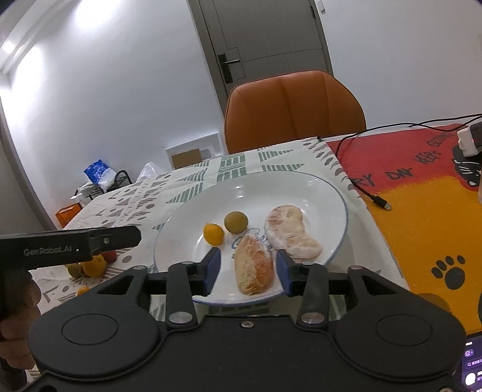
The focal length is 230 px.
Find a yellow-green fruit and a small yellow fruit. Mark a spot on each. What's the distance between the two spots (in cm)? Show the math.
Yellow-green fruit: pixel (235, 221), depth ≈ 26.3 cm
Small yellow fruit: pixel (213, 233), depth ≈ 25.1 cm
Difference across the image ≈ 2.7 cm
Depth difference = 26.3 - 25.1 = 1.2 cm
Straight-line distance = √(difference across the image² + depth difference²) = √(2.7² + 1.2²) = 3.0 cm
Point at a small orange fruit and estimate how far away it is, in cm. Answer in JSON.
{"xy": [96, 267], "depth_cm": 25.6}
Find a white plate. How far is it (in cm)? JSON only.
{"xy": [255, 194], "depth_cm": 30.7}
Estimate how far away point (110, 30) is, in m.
1.210
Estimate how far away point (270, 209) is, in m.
0.289
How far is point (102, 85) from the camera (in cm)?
146.3
